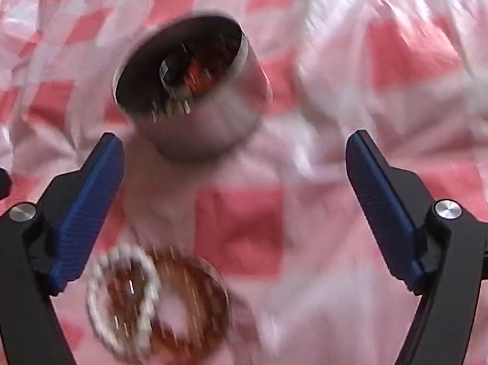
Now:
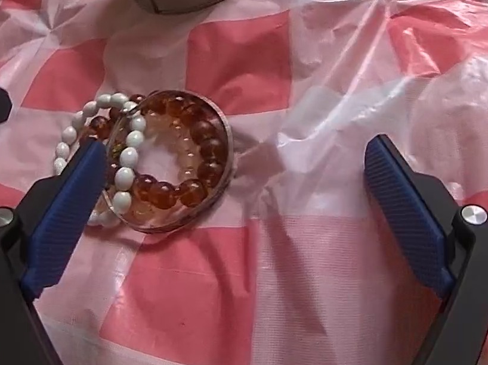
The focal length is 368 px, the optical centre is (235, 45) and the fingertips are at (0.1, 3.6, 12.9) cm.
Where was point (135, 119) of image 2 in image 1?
[152, 280]
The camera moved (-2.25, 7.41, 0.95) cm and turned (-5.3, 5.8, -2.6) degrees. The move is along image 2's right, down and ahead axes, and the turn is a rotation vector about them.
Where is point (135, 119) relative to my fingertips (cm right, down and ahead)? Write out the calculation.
Match in image 1: (152, 280)
Lens distortion: too large to triangulate
Depth by eye ≈ 17.0 cm
Right of the camera ≈ -4.8 cm
Down from the camera ≈ 3.6 cm
Offset = (right, down, depth) − fingertips = (-4.8, 3.6, 17.0) − (0.1, 3.6, 12.9) = (-4.9, 0.0, 4.1) cm
Would closing now pinch that exact spot? no
